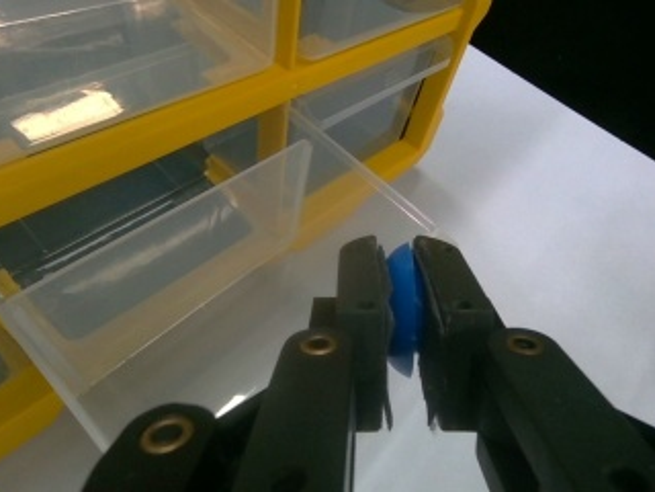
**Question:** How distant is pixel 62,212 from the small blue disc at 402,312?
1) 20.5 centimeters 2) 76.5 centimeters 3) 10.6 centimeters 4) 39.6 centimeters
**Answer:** 1) 20.5 centimeters

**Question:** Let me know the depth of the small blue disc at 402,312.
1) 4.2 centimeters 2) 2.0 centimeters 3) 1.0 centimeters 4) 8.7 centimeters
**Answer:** 4) 8.7 centimeters

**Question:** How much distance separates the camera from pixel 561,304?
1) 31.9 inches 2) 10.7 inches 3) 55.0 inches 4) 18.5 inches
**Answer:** 2) 10.7 inches

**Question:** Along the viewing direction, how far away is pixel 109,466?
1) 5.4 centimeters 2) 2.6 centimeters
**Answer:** 1) 5.4 centimeters

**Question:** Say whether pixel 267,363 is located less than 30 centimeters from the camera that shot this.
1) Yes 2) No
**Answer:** 1) Yes

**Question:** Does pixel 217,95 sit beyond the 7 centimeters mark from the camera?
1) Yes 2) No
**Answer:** 1) Yes

